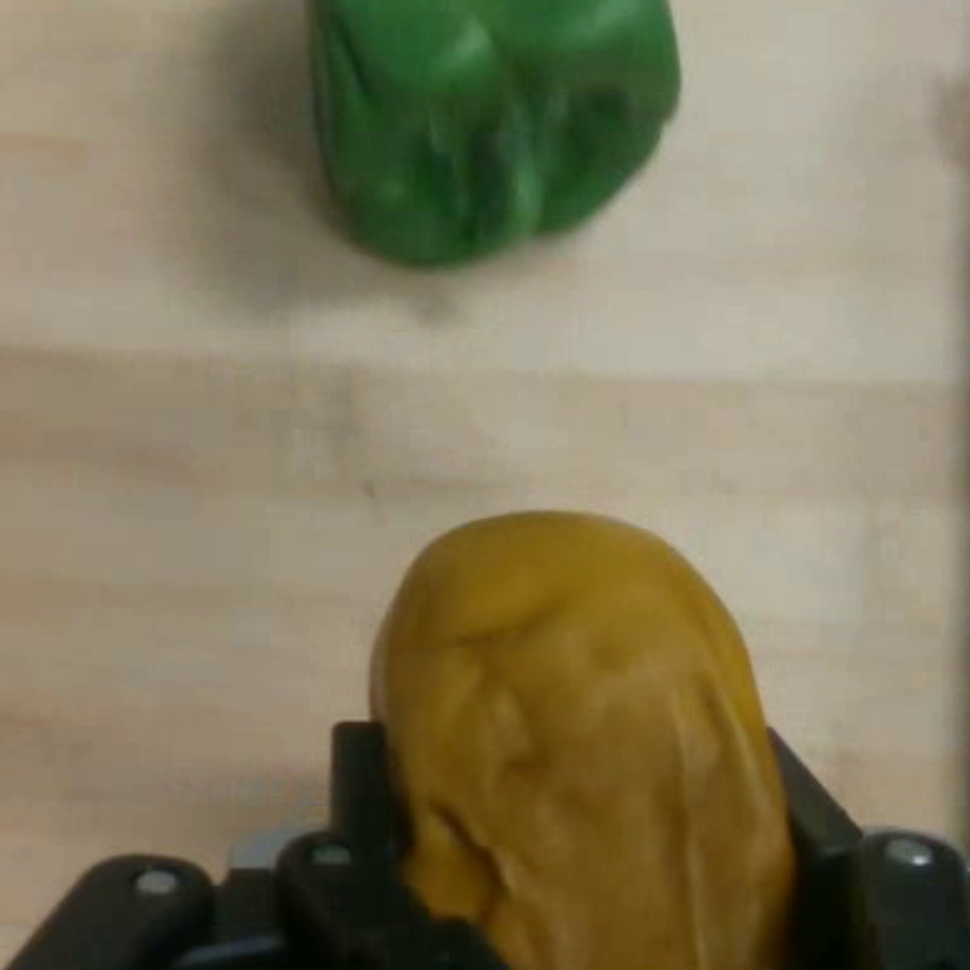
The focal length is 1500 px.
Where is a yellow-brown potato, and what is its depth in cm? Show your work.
Position in the image: (586, 765)
Opposite edges: (410, 823), (769, 745)
Apparent size = √((769 − 410)² + (823 − 745)²) = 367 px
True size ≈ 3.7 cm
Distance from the camera = focal length × true size ÷ apparent size = 1500 × 3.7 ÷ 367 = 15.1 cm
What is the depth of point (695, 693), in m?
0.154
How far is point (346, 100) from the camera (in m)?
0.253
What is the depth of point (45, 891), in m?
0.268
